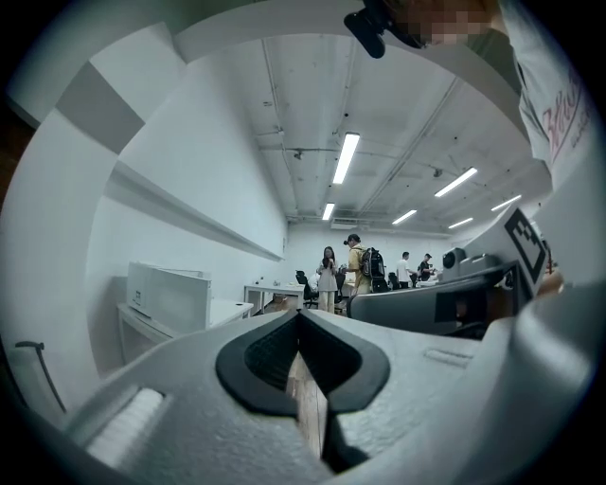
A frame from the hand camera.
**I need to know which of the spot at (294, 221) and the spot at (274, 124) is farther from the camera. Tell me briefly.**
The farther one is the spot at (294, 221).

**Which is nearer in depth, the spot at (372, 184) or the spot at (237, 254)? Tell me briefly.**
The spot at (237, 254) is closest.

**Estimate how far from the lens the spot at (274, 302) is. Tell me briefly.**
Depth: 4.00 m.

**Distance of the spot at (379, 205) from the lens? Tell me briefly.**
4.47 m or so.

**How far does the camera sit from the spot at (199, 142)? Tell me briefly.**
I'd estimate 0.88 m.

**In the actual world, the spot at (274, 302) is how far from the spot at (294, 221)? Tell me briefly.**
roughly 2.93 m

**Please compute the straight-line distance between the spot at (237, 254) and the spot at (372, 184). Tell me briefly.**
Best guess: 3.61 m.

